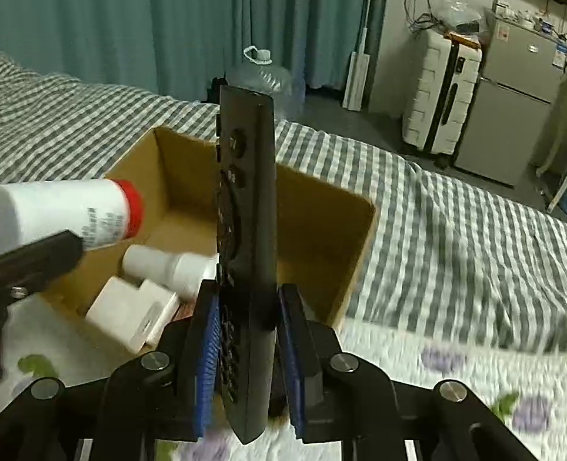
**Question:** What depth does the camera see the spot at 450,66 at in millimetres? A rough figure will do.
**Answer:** about 1343 mm

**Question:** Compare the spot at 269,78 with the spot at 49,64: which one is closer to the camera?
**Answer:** the spot at 49,64

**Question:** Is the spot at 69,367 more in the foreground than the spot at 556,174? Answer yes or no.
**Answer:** yes

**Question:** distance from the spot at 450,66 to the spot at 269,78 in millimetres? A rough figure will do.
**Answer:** about 807 mm

